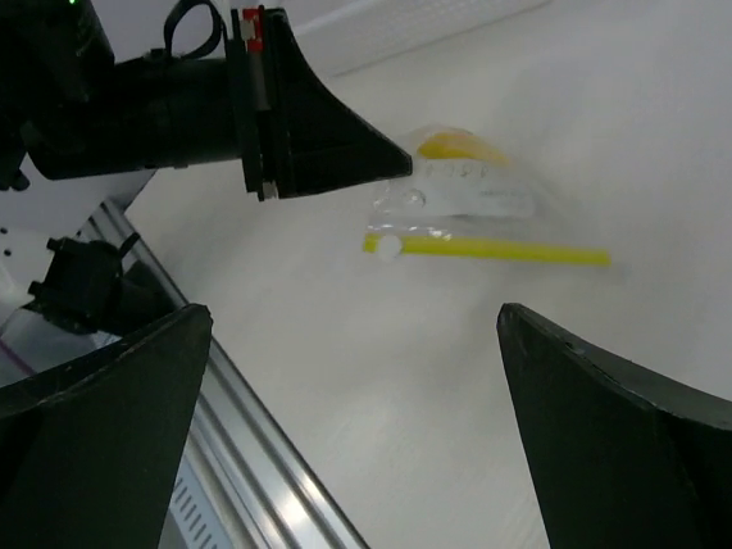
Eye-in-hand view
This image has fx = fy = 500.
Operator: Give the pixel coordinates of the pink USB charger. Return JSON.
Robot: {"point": null}
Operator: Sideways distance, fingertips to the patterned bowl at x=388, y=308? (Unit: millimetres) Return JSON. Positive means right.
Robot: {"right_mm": null}
